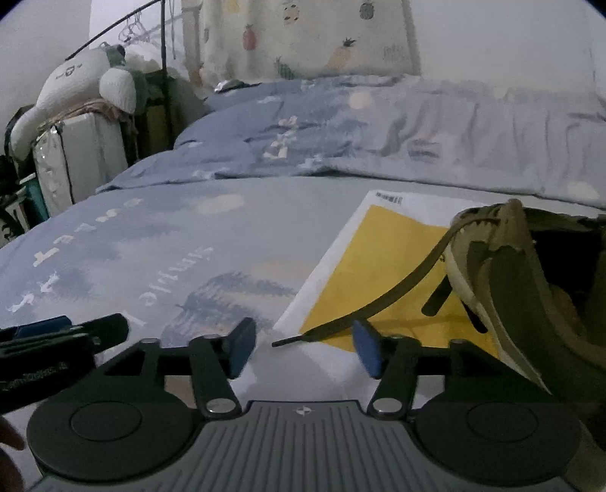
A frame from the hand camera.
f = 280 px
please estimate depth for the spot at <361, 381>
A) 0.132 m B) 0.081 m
A)
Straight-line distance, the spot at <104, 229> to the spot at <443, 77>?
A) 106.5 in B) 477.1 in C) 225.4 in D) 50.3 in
D)
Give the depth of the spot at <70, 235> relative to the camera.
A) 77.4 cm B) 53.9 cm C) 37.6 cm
C)
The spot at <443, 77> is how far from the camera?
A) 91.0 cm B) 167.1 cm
A)
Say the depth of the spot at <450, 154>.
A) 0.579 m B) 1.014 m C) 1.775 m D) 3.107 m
A)
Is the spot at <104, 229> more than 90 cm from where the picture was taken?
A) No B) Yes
A)
